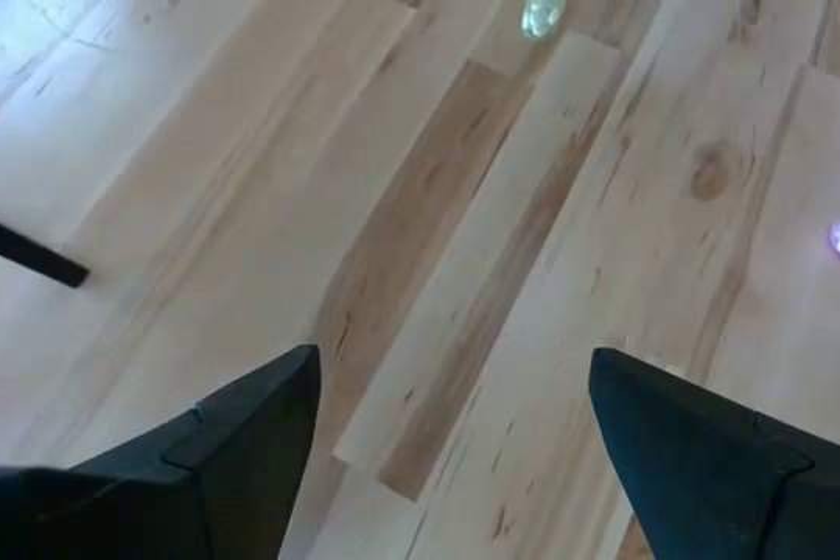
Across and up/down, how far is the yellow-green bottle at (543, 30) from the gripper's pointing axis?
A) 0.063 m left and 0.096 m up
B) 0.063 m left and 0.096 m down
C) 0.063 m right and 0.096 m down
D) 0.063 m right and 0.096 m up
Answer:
D)
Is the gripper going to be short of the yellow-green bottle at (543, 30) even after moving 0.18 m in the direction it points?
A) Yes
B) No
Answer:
A)
